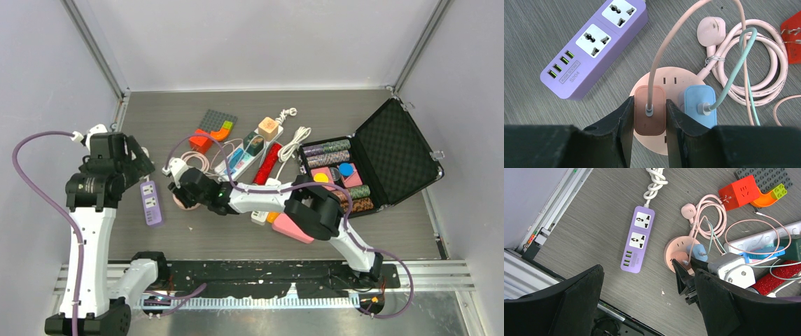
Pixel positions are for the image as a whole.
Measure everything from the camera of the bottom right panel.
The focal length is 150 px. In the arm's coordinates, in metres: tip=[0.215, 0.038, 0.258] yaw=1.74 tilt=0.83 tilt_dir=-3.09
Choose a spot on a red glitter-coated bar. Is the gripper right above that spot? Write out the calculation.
Red glitter-coated bar: at (770, 281)
Where the gripper would land: (638, 255)
Error right in the picture ~ 0.363 m
Error up in the picture ~ -0.077 m
Picture right, in the arm's axes = (cos(yaw), sin(yaw)) = (cos(1.74), sin(1.74)) = (-0.168, 0.986)
Picture up, in the arm's axes = (-sin(yaw), cos(yaw)) = (-0.986, -0.168)
Move = error right * picture right + error up * picture up = 0.363 * (-0.168, 0.986) + (-0.077) * (-0.986, -0.168) = (0.015, 0.371) m
New position = tip + move = (0.215, 0.038) + (0.015, 0.371) = (0.230, 0.409) m
Distance to move = sqrt(0.015**2 + 0.371**2) = 0.371 m
Lined up (within 0.02 m)? 0.371 >= 0.02, so no
